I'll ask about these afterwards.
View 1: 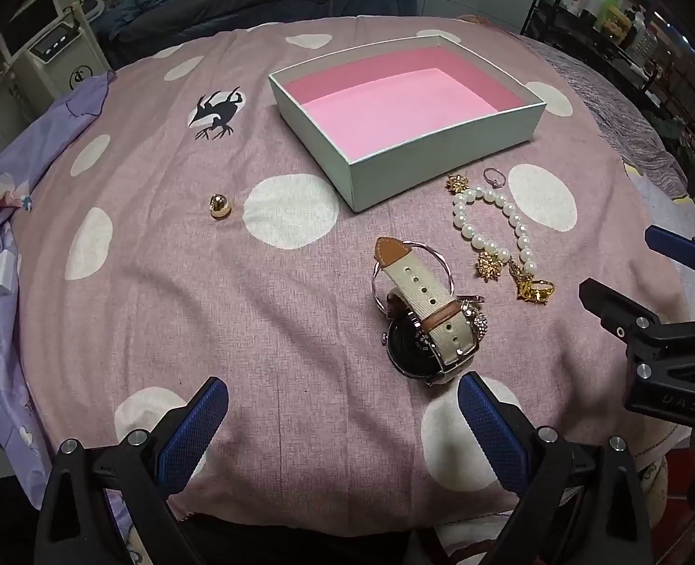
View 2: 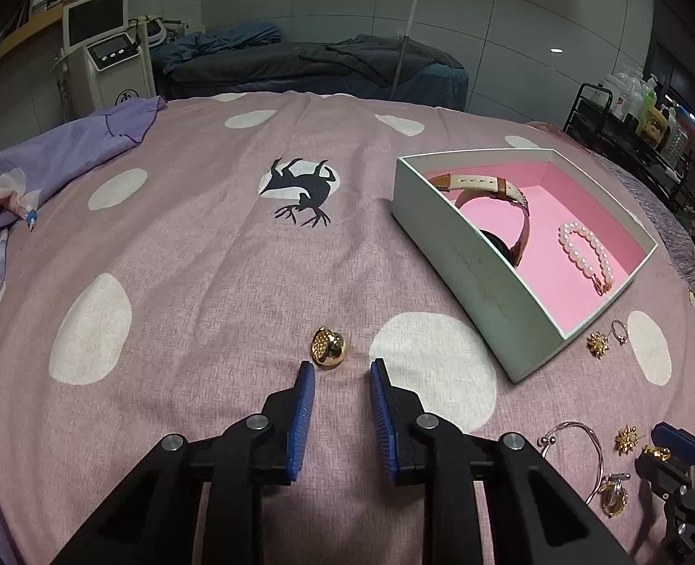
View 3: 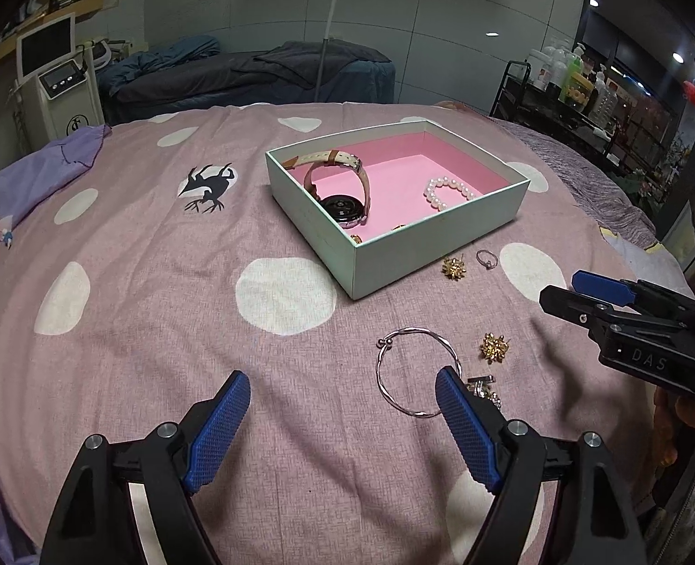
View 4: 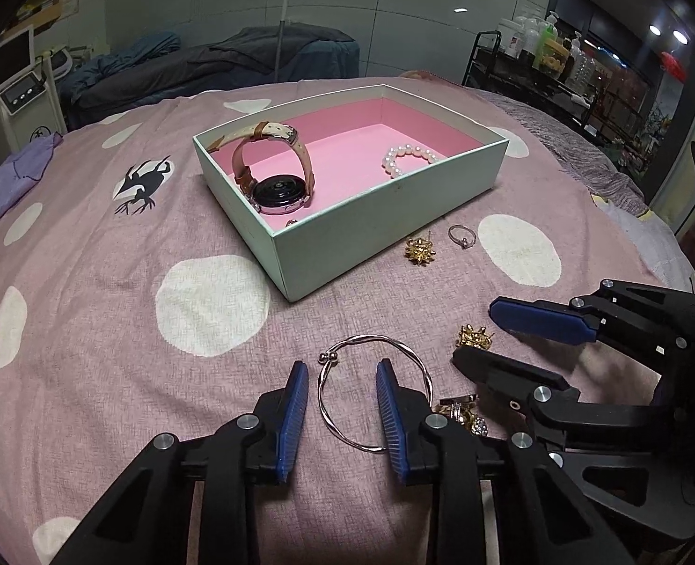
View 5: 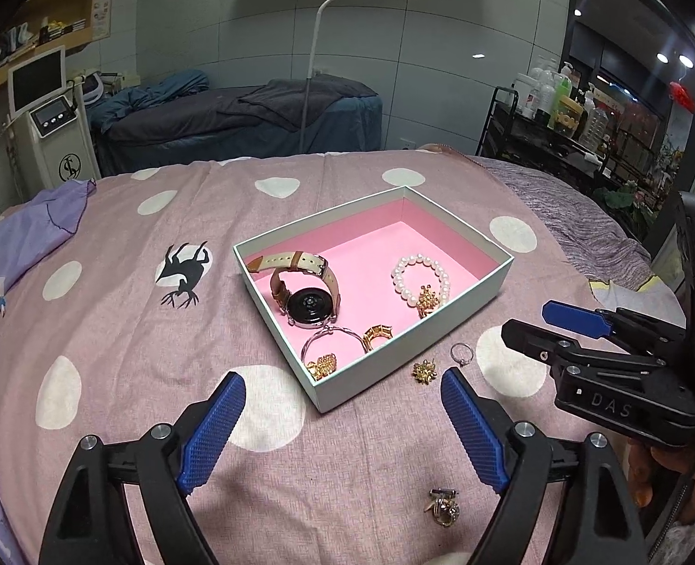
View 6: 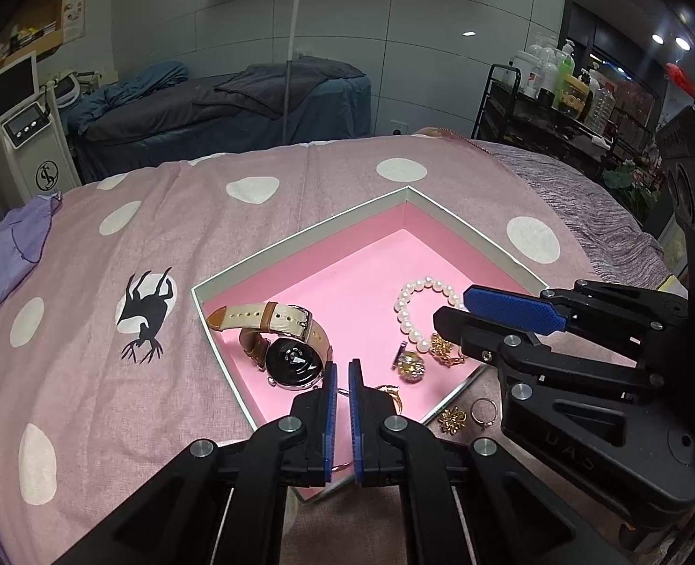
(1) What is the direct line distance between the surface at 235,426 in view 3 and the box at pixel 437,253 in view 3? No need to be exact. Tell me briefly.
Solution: About 18 cm apart.
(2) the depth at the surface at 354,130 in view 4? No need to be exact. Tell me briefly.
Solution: Approximately 27 cm.
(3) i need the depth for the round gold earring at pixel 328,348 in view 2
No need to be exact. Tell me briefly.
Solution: Depth: 12 cm.
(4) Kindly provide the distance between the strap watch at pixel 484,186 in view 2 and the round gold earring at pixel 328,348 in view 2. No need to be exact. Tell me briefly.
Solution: approx 12 cm
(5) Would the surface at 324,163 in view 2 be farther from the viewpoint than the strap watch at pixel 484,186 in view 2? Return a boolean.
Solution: True
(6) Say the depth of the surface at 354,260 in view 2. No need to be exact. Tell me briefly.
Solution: 17 cm.
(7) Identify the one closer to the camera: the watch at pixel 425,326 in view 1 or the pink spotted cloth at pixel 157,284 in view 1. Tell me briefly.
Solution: Looks like the watch.
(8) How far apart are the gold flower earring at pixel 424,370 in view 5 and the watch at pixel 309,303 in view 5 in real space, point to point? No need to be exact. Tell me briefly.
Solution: roughly 11 cm
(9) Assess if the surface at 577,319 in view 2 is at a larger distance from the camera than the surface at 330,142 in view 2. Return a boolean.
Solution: False
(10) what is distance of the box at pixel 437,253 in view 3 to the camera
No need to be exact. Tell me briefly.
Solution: Its depth is about 21 cm.
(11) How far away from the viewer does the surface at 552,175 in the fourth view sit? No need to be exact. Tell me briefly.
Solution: Roughly 24 cm from the viewpoint.
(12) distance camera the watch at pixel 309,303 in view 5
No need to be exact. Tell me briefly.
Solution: Somewhere near 24 cm.
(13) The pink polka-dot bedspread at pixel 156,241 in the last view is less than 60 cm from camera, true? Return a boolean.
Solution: True
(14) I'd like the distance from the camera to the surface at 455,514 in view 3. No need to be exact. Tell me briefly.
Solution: 10 cm.
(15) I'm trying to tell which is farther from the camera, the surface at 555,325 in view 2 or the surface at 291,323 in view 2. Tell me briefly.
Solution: The more distant is the surface at 291,323 in view 2.
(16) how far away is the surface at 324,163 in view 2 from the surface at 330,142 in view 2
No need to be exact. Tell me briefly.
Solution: Roughly 5 cm in a straight line.
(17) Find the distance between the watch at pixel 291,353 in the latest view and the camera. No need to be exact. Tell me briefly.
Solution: It's roughly 18 cm from the lens.
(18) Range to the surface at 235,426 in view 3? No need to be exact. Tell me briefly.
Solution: About 9 cm from the camera.
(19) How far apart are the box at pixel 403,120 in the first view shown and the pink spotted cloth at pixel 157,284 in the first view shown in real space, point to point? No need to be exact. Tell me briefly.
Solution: Best guess: 24 cm.
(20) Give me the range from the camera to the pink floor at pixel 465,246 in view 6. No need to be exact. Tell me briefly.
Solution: The pink floor at pixel 465,246 in view 6 sits about 22 cm away.
